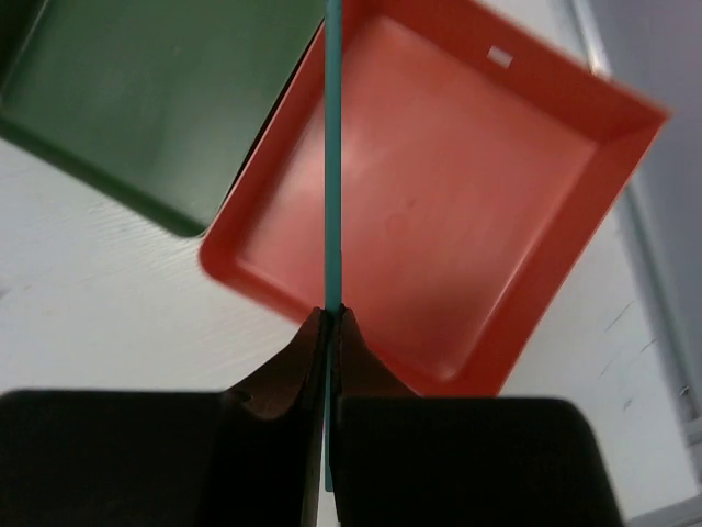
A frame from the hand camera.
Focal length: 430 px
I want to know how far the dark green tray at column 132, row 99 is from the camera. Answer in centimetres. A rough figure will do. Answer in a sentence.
The dark green tray at column 132, row 99 sits 28 cm from the camera.
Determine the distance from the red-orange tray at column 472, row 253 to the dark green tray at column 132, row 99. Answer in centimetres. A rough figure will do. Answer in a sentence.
The direct distance between the red-orange tray at column 472, row 253 and the dark green tray at column 132, row 99 works out to 25 cm.
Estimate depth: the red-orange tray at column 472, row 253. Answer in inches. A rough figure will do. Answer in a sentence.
The red-orange tray at column 472, row 253 has a depth from the camera of 11 in.
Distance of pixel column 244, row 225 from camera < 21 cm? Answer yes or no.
no
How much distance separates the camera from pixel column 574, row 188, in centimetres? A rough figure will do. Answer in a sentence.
Seen from the camera, pixel column 574, row 188 lies at a depth of 28 cm.
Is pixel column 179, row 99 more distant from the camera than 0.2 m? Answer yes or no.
yes
